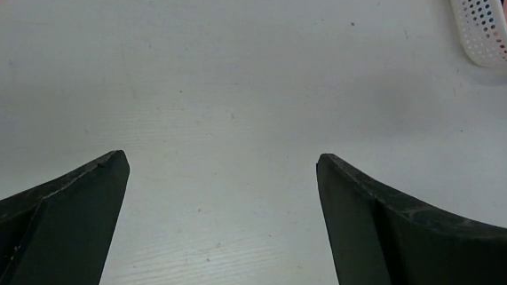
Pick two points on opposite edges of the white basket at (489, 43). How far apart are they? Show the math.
Real size ≈ 7.7 cm
Edge pixels: (455, 19), (501, 2)
Size in the image = √((501 - 455)² + (19 - 2)²) = 49 px
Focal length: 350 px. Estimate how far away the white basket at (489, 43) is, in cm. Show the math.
Depth = focal length · real size / size in the image = 350 · 7.7 / 49 = 55.0 cm
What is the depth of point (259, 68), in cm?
45.5
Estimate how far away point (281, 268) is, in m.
0.420
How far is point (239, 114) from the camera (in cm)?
43.2
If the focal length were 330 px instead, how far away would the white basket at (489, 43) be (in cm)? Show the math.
Depth = focal length · real size / size in the image = 330 · 7.7 / 49 = 51.9 cm
